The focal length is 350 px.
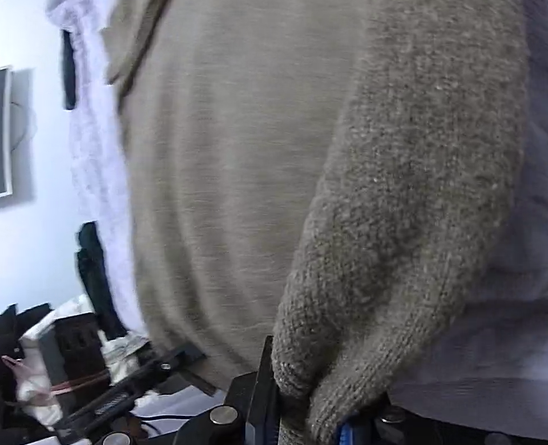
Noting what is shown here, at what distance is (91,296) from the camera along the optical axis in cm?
82.9

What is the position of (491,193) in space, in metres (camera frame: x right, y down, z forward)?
(0.045, -0.007, 0.063)

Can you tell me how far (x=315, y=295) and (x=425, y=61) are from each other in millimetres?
62

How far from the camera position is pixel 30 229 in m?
1.399

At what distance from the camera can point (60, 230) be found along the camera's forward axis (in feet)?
4.853

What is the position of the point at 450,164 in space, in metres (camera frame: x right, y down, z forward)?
(0.037, -0.013, 0.067)

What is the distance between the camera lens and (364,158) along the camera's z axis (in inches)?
2.95

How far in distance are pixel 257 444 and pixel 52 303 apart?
1.739 meters

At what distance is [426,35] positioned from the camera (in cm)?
6.5

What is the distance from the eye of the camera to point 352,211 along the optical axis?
7.8 centimetres

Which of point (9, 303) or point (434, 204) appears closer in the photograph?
point (434, 204)

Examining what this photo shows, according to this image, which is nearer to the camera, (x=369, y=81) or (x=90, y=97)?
(x=369, y=81)

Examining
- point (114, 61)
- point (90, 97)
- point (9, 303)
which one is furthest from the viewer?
point (9, 303)

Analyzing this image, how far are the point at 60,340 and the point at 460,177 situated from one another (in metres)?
0.367

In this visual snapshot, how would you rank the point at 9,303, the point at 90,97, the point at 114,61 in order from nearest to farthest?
the point at 114,61
the point at 90,97
the point at 9,303

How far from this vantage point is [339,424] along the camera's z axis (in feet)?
0.267

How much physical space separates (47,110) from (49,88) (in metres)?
0.138

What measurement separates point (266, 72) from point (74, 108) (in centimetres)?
96.0

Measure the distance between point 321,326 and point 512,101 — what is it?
0.235 feet

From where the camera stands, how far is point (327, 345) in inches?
3.50

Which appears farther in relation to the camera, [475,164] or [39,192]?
[39,192]

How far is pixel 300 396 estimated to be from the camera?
0.094 m

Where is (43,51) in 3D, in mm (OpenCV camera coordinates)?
(-1303, -989, 1486)
